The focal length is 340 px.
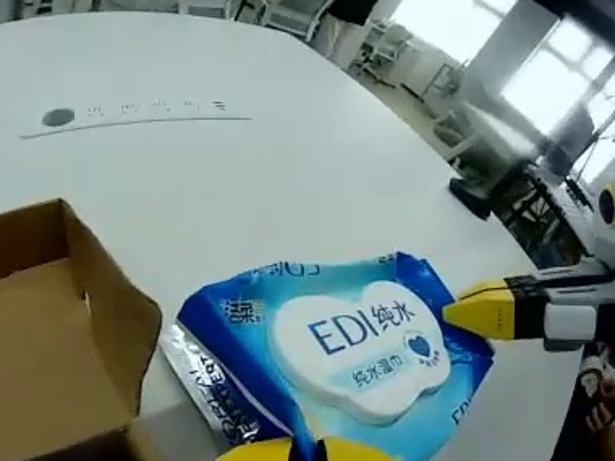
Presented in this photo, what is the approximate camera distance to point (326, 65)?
0.837 metres

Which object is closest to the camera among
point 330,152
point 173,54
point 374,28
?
point 330,152

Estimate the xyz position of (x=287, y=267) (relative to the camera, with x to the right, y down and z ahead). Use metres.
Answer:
(-0.009, 0.017, 0.156)

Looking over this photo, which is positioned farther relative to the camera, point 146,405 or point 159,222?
point 159,222

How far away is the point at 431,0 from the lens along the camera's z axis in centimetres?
377.6

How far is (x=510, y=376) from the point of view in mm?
315

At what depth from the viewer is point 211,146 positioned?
0.361 m

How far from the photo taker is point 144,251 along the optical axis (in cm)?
23.5

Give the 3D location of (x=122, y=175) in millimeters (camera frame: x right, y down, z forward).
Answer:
(-168, -55, 278)

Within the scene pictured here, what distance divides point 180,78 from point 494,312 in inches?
19.61

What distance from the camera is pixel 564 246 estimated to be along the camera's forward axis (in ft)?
4.427

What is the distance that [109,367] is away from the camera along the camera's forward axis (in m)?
0.104

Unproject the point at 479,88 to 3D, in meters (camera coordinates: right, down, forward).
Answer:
(2.108, -1.855, 3.619)

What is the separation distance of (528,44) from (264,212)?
4559 mm

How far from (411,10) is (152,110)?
16.432ft

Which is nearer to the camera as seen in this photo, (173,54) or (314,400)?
(314,400)

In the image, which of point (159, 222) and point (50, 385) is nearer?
point (50, 385)

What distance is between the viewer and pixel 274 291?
0.145m

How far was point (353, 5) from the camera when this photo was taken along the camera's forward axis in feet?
8.765

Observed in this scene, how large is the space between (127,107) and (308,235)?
0.888 feet

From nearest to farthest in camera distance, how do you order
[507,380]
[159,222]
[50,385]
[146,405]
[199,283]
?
[50,385], [146,405], [199,283], [159,222], [507,380]

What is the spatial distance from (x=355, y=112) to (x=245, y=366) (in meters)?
0.611

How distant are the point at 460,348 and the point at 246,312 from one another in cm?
13.1
